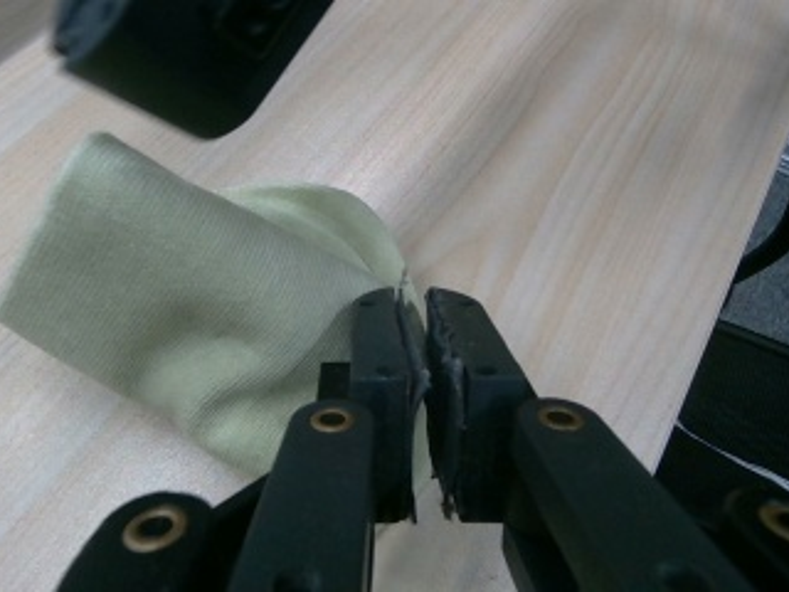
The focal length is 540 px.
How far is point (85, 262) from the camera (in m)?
0.107
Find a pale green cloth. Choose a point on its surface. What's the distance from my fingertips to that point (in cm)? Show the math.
Where the fingertips would meet: pixel (418, 326), depth ≈ 11.2 cm
Pale green cloth: pixel (186, 289), depth ≈ 10.9 cm
Forward = object depth − fingertip depth = 10.9 − 11.2 = -0.3 cm
Right of the fingertips ≈ -4.8 cm
Down from the fingertips ≈ -0.8 cm
Total distance = √(forward² + right² + down²) = √((-0.3)² + (-4.8)² + (-0.8)²) = 4.9 cm
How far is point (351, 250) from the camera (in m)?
0.116
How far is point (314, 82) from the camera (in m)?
0.171
